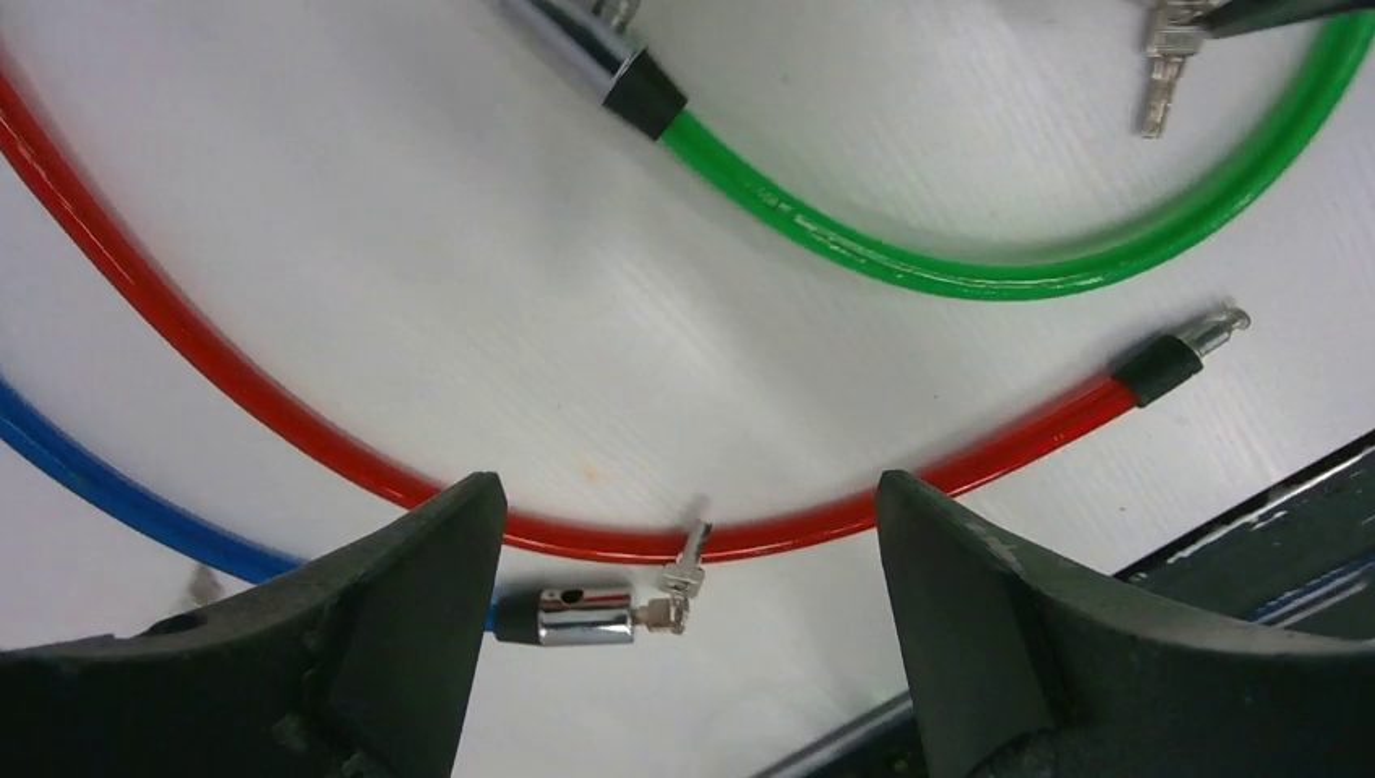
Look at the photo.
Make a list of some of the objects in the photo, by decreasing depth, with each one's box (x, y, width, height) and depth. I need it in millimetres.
silver key: [636, 499, 76, 136]; 297 mm
red cable lock: [0, 70, 1138, 494]; 288 mm

